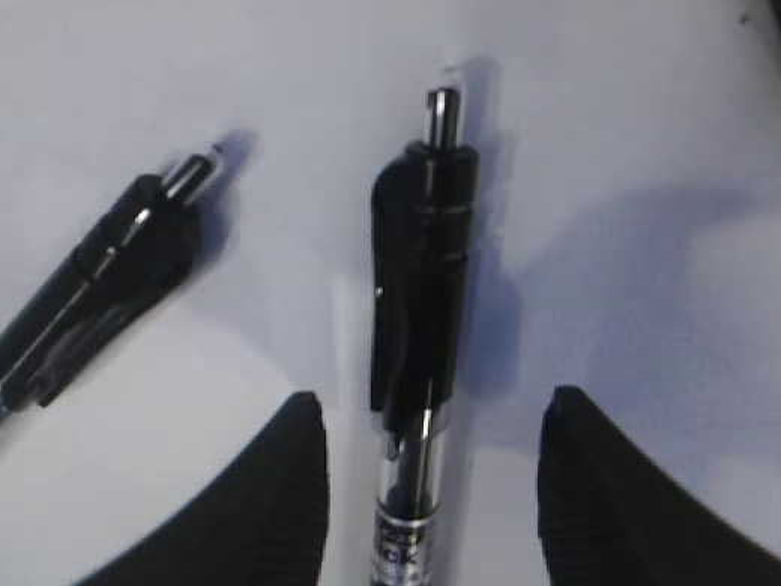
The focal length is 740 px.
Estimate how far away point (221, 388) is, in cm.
13.6
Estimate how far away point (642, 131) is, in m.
0.113
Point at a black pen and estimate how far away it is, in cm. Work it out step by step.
Location: (137, 254)
Opposite edges: (47, 281), (110, 338)
Span in the image = √((110 − 47)² + (338 − 281)²) = 85 px
Physical span ≈ 1.4 cm
Distance from the camera = focal length × physical span / span in the image = 740 × 1.4 / 85 = 12.2 cm
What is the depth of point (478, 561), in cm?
14.6
